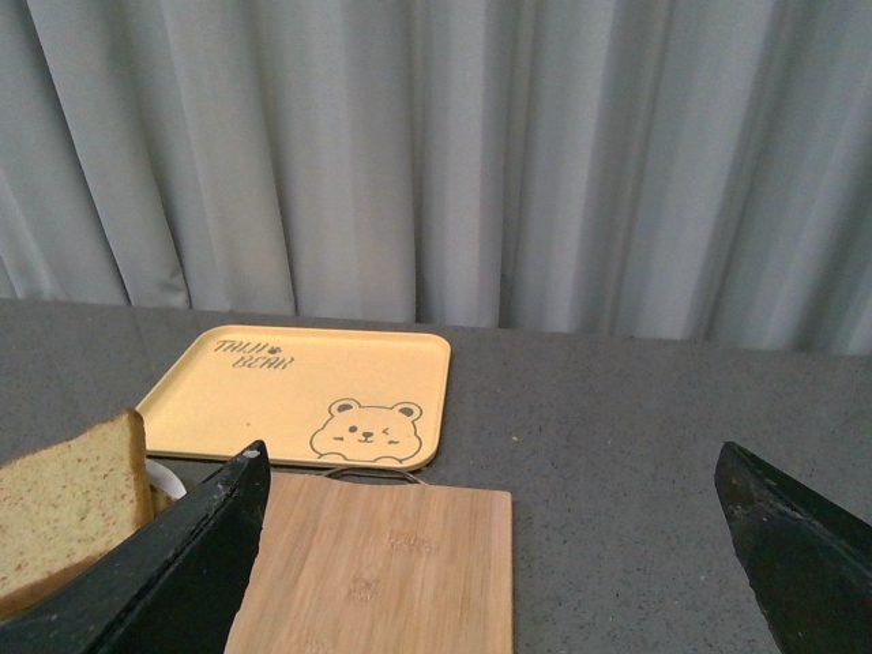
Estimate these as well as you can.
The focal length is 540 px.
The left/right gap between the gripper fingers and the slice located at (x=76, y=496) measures 25.2 cm to the left.
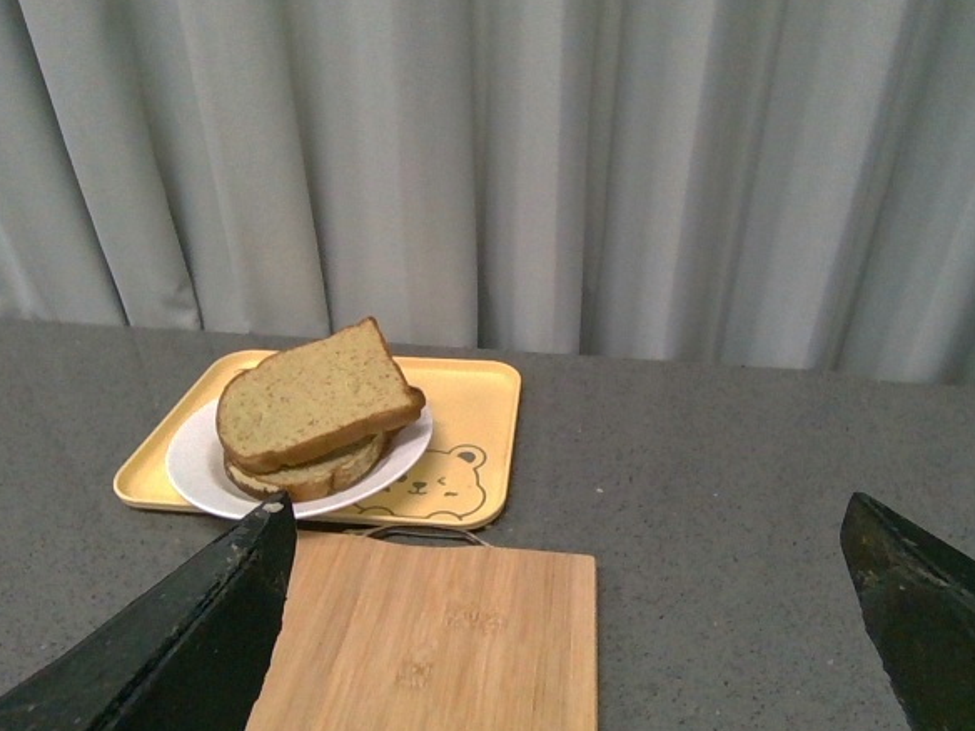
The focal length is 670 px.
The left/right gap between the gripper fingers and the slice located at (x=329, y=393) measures 13.5 cm to the left.
